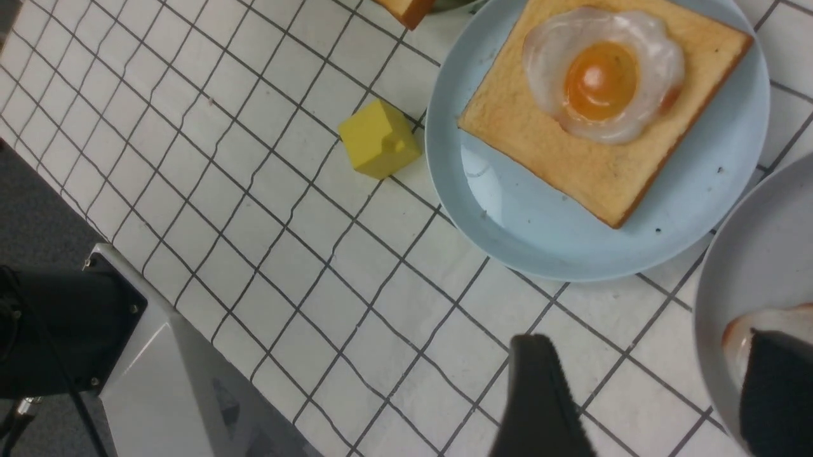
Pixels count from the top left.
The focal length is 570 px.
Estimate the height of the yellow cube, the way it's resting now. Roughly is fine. 0.03 meters
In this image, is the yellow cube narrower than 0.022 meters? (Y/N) N
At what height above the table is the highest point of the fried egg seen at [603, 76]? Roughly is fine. 0.04 meters
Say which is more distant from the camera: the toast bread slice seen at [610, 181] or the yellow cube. The yellow cube
